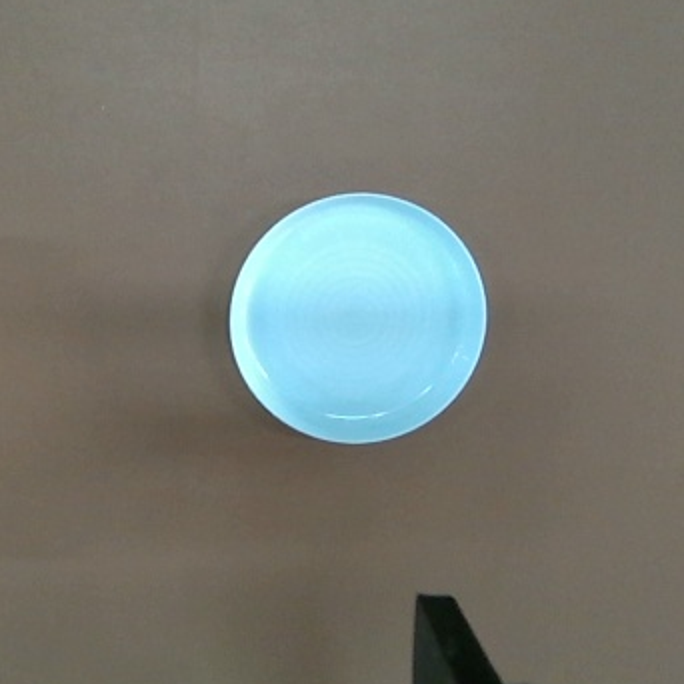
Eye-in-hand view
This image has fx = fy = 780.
- remaining stroke from the gripper tips to the light blue plate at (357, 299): 41.5cm
- Gripper-view vertical move to the light blue plate: Up
- lateral move to align with the light blue plate: 9.7cm right
